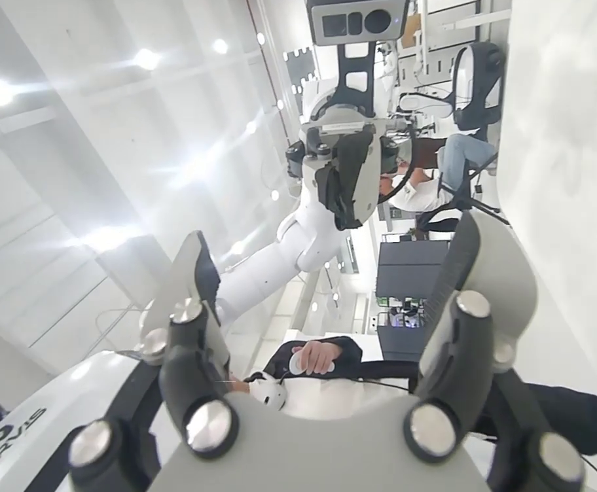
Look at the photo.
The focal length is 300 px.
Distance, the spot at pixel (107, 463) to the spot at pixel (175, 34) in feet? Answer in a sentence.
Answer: The spot at pixel (107, 463) and the spot at pixel (175, 34) are 19 ft apart.
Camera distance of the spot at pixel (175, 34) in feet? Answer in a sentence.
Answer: The spot at pixel (175, 34) has a depth from the camera of 15 ft.
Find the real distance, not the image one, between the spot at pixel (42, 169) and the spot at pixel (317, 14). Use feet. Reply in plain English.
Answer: Straight-line distance, the spot at pixel (42, 169) to the spot at pixel (317, 14): 15 ft.
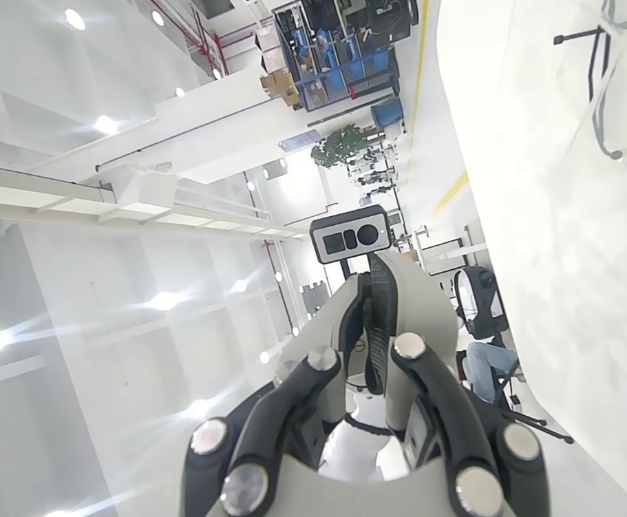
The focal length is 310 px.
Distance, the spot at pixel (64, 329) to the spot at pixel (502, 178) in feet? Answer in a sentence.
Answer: The spot at pixel (64, 329) and the spot at pixel (502, 178) are 16 ft apart.
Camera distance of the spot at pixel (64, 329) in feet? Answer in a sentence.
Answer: The spot at pixel (64, 329) has a depth from the camera of 13 ft.
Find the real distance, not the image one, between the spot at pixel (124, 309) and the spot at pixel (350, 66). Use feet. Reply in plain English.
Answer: Straight-line distance, the spot at pixel (124, 309) to the spot at pixel (350, 66): 16 ft.
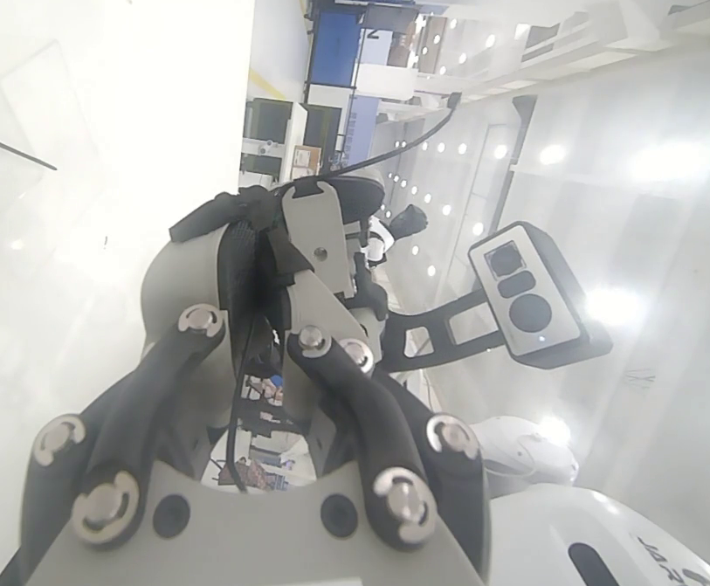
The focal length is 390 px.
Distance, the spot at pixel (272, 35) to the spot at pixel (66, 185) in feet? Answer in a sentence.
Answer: The spot at pixel (272, 35) and the spot at pixel (66, 185) are 13 ft apart.
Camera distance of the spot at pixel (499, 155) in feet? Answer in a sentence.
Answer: The spot at pixel (499, 155) has a depth from the camera of 21 ft.
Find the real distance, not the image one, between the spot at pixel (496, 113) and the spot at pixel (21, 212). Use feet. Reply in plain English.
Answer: Straight-line distance, the spot at pixel (496, 113) to the spot at pixel (21, 212): 23 ft.
